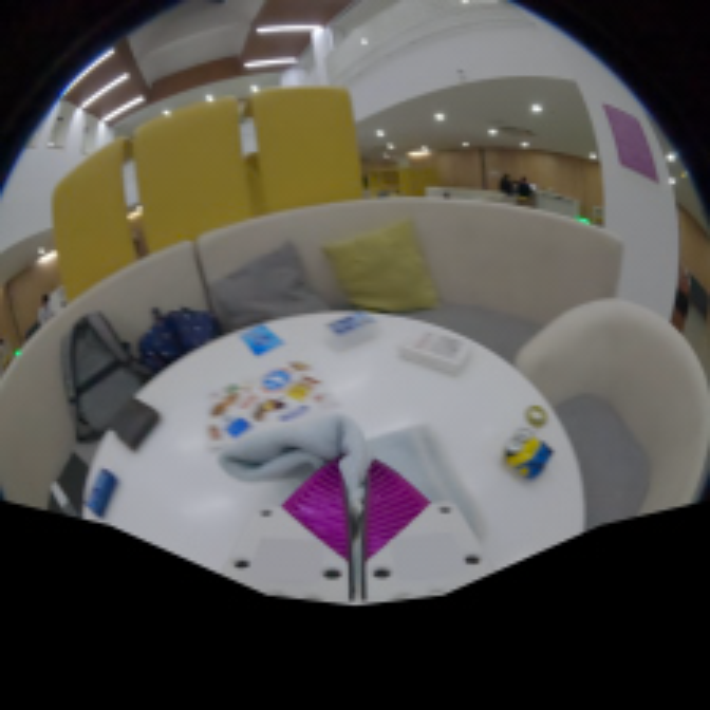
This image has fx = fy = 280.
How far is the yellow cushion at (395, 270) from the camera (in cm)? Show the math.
Physical size ≈ 35.9 cm
Endpoints: (345, 286), (424, 262)
Apparent size = sqrt((424 - 345)^2 + (286 - 262)^2) = 83 px
Depth = focal length * physical size / apparent size = 280 * 35.9 / 83 = 121.1 cm
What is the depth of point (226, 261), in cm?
109.8
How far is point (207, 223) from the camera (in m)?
1.058
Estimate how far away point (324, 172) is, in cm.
120.7
